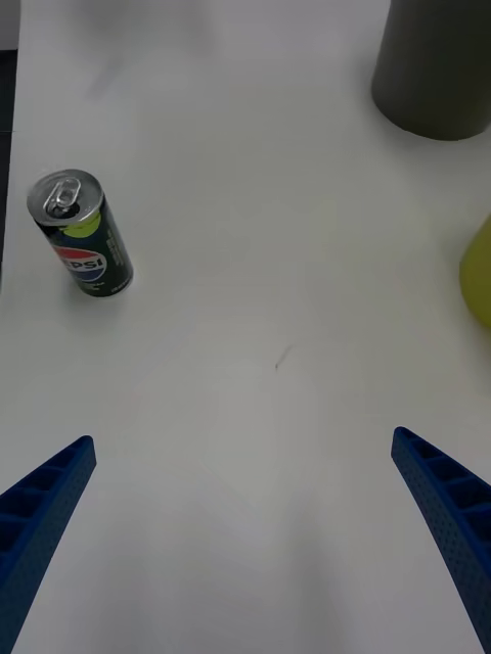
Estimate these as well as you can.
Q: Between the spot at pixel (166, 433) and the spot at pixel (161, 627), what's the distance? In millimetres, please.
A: Approximately 126 mm
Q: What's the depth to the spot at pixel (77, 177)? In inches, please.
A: Approximately 11 in
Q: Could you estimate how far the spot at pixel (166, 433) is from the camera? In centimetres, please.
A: Approximately 31 cm
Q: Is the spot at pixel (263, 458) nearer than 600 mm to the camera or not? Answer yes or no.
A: Yes
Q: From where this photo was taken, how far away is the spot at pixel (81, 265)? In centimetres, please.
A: Approximately 31 cm
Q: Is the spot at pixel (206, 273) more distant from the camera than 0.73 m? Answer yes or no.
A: No
